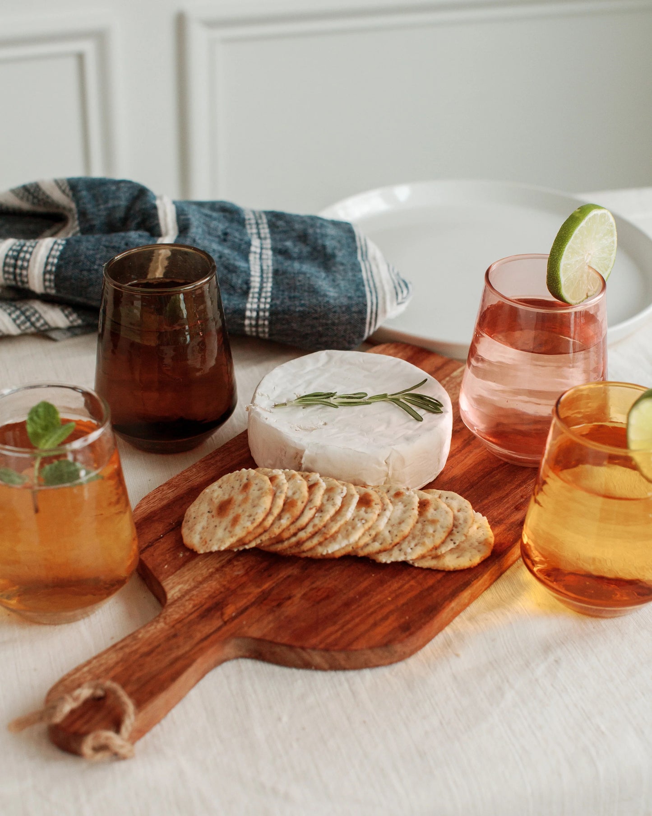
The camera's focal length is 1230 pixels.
In reality, the twine loop on handle is 35 mm wide.
The true length of the round cracker at (227,511), not its pixel size, is 54 mm.
The estimated width of the amber glass tumbler at (164,348) is 71 mm.
